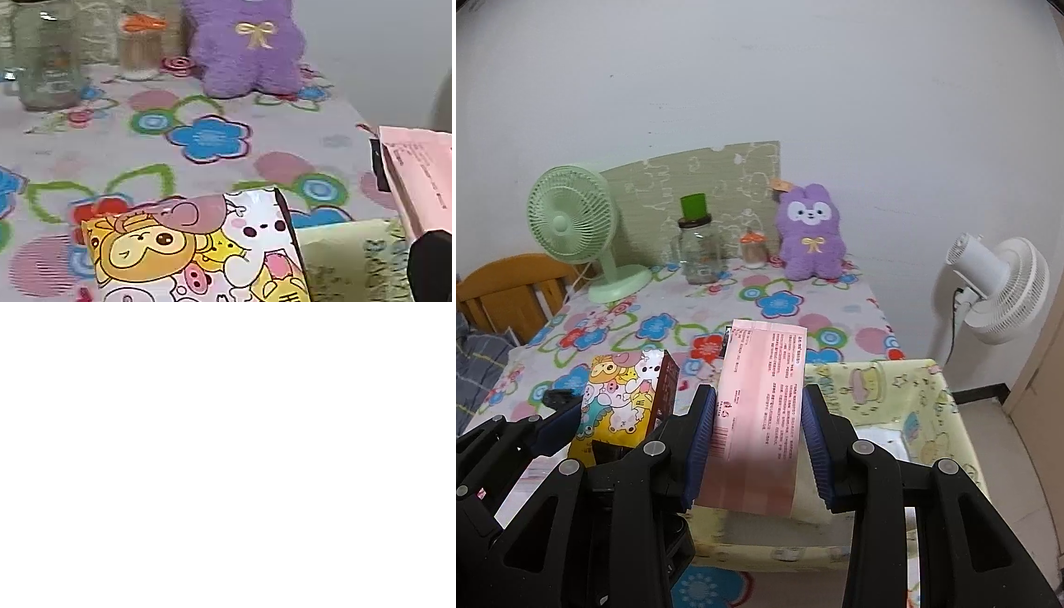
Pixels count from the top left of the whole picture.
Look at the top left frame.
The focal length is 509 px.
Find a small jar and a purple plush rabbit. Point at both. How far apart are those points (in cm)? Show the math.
Small jar: pixel (141, 45), depth ~ 58.8 cm
Purple plush rabbit: pixel (246, 16), depth ~ 55.3 cm
Difference across the image ~ 12.7 cm
Depth difference = 58.8 - 55.3 = 3.5 cm
Straight-line distance = sqrt(difference across the image**2 + depth difference**2) = sqrt(12.7**2 + 3.5**2) = 13.2 cm
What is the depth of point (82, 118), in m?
0.531
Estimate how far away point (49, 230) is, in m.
0.378
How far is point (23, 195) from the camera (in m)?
0.414
